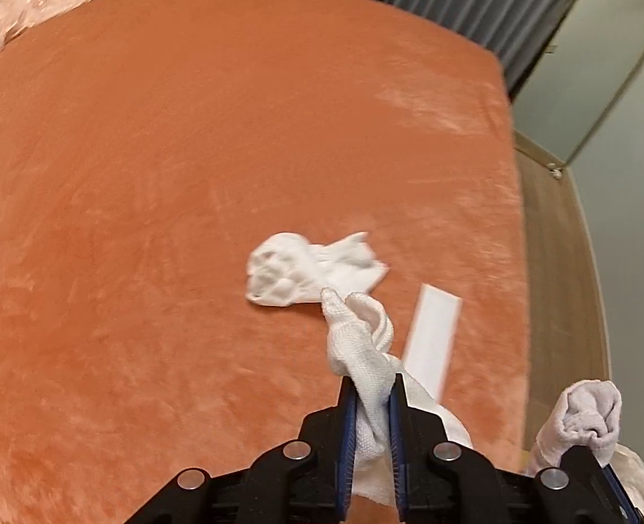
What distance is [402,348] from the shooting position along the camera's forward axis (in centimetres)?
31.8

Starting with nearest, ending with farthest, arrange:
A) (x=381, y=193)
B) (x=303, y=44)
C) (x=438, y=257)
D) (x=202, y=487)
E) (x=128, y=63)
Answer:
(x=202, y=487)
(x=438, y=257)
(x=381, y=193)
(x=128, y=63)
(x=303, y=44)

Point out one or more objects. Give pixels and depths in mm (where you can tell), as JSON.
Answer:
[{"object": "orange bed", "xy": [145, 265], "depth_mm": 312}, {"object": "flat white paper strip", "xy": [433, 339], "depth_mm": 327}, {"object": "white sock", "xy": [363, 361]}]

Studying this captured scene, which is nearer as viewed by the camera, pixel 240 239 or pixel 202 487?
pixel 202 487

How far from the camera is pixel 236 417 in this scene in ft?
0.839

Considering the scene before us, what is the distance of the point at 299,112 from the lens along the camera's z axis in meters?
0.497

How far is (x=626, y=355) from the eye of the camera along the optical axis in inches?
32.91

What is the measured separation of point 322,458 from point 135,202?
1.188ft

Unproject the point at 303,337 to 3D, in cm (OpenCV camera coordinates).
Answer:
(-1.7, 6.7, 30.7)

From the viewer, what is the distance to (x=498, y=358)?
13.15 inches

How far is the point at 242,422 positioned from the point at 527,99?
1.993m

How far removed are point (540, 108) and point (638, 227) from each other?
2.984ft

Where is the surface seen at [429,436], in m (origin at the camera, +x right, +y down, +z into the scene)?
(0.029, 0.048, 0.084)

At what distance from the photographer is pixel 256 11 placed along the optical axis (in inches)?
29.56

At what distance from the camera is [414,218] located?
419 millimetres

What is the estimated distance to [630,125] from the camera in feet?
3.653

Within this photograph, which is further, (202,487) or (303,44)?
(303,44)

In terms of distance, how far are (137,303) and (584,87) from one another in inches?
82.97
